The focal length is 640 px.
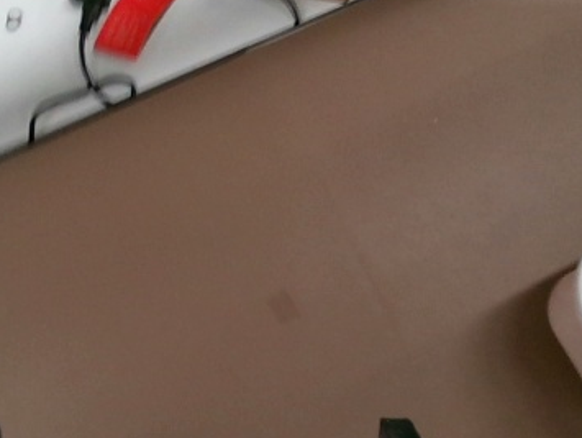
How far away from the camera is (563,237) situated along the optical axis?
2.239 ft

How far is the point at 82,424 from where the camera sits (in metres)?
0.63

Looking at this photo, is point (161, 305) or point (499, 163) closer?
point (161, 305)

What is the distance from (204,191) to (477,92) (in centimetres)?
32.3

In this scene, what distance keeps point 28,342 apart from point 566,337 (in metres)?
0.53

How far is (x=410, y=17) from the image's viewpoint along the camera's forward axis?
0.74m

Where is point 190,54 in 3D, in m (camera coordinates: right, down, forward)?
(-0.117, -0.191, 0.726)

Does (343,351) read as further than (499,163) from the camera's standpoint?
No

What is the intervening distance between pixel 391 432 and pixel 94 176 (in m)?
0.60

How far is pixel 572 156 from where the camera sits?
70.4 centimetres

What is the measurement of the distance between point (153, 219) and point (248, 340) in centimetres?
16.5

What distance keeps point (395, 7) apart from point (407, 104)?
0.403 feet

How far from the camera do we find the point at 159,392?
638mm

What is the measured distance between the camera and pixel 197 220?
68.1 cm

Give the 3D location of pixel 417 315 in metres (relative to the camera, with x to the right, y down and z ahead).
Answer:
(0.126, 0.097, 0.661)

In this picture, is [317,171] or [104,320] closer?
[104,320]

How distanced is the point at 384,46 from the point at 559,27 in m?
0.20

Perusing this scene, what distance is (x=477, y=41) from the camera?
735 mm

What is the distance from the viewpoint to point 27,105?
27.83 inches

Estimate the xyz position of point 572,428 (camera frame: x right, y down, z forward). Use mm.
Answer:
(268, 200, 638)

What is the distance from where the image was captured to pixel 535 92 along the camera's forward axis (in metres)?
0.72
